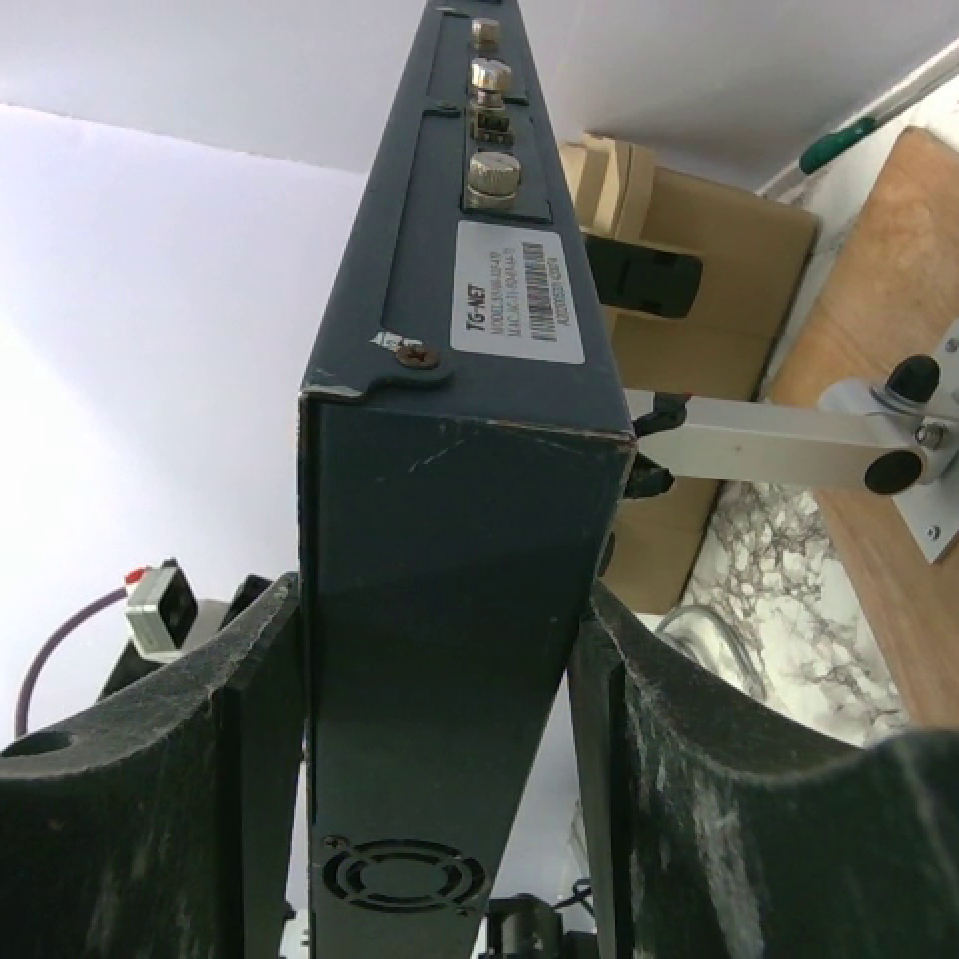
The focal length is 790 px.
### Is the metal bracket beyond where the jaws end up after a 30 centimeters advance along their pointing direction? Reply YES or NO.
NO

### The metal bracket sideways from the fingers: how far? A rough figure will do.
25 centimeters right

